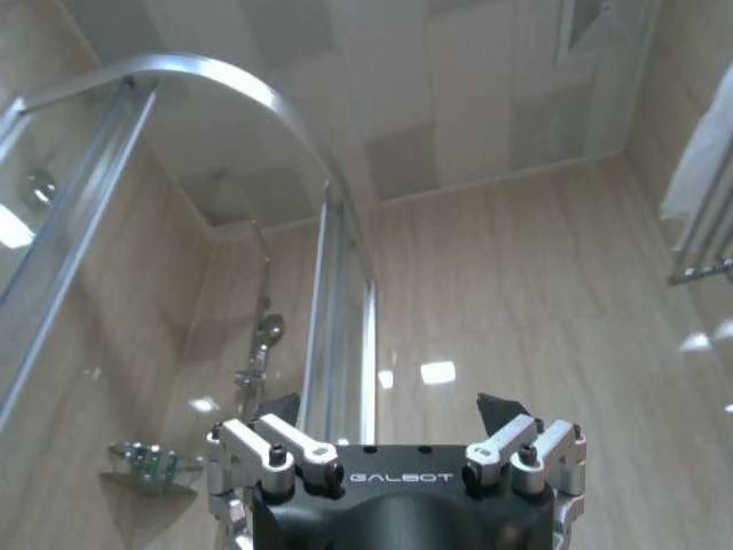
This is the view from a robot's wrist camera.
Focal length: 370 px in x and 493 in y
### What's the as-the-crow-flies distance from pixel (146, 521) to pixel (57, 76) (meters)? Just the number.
1.13

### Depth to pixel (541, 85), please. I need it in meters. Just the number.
1.31

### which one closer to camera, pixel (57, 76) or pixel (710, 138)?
pixel (710, 138)

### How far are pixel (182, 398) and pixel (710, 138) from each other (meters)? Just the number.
1.67

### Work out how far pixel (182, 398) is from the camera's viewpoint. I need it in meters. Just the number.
1.45

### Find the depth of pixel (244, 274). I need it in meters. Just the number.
1.68

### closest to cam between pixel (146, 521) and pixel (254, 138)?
pixel (146, 521)

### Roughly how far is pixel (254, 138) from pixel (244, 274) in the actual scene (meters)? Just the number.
0.47

